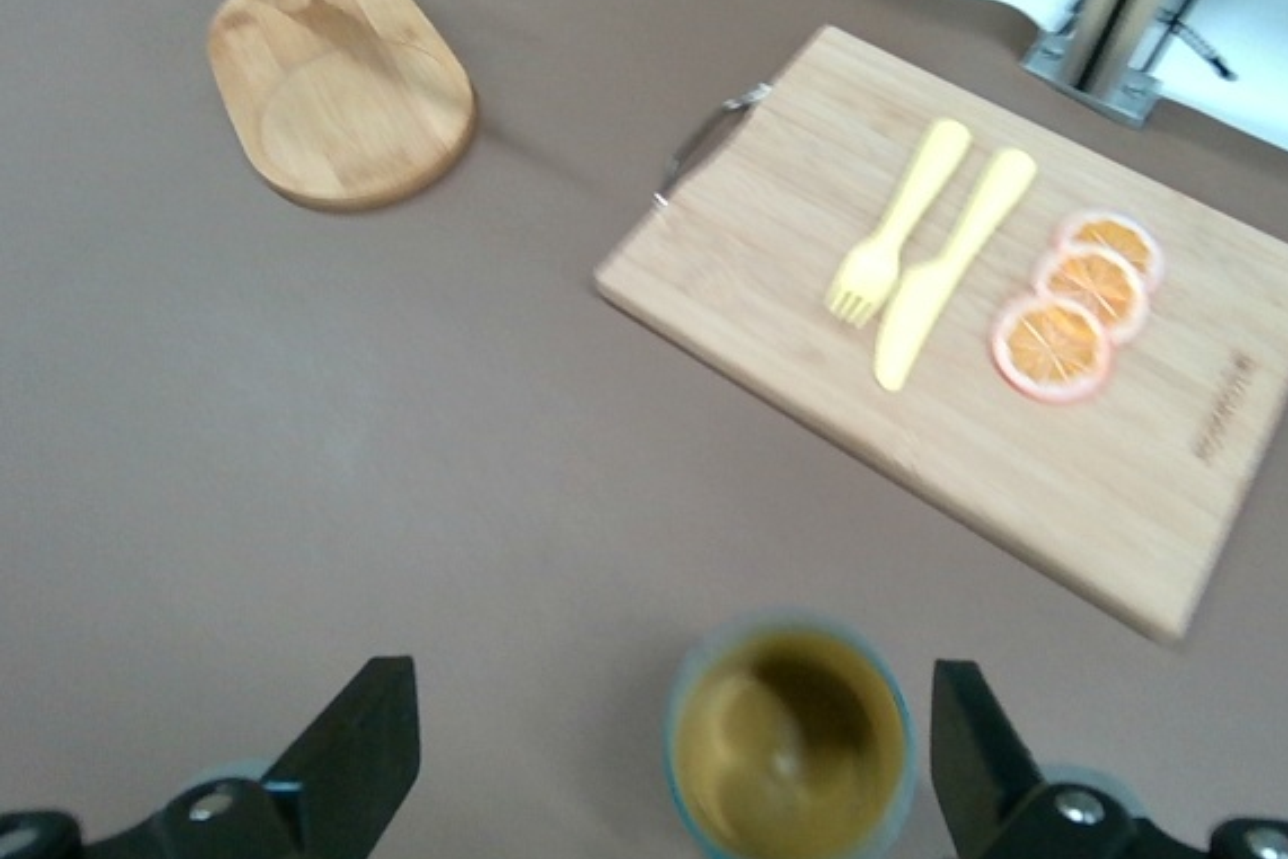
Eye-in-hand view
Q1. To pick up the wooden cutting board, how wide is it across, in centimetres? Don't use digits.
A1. thirty-three centimetres

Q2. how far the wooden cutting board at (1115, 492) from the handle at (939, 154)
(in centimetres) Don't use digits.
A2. twenty-one centimetres

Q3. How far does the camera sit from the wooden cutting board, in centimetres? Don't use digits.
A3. forty-one centimetres

